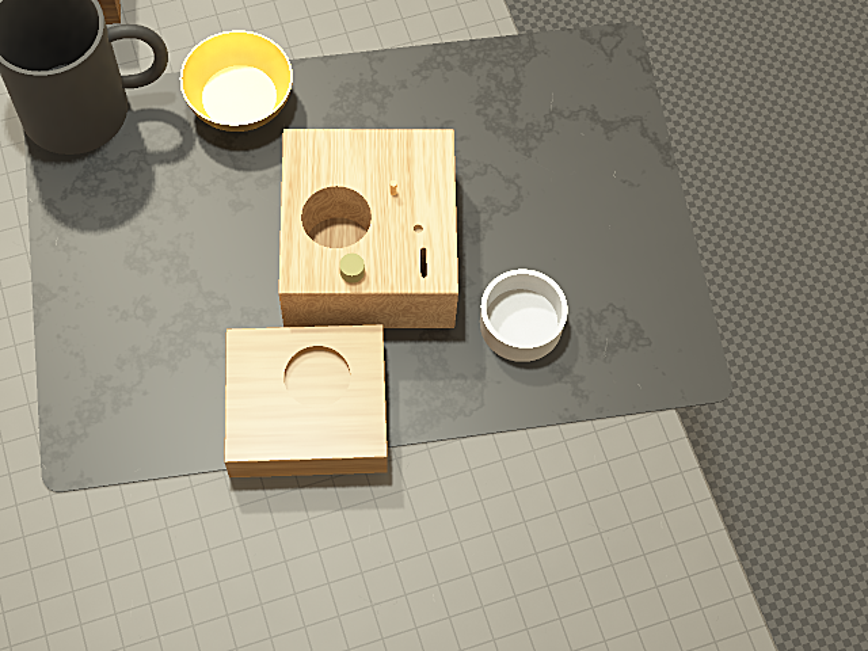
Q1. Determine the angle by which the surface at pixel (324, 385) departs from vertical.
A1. 90°.

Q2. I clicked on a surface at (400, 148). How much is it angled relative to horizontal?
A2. 0°.

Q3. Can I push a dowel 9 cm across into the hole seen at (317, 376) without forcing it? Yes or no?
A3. No.

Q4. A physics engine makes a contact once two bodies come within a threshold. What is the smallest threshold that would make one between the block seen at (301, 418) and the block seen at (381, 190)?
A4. 1 cm.

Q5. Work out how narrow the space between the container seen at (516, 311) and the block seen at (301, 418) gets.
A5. 7 cm.

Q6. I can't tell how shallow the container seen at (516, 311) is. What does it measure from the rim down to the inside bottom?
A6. 2 cm.

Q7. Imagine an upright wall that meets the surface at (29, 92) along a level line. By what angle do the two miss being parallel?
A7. 0°.

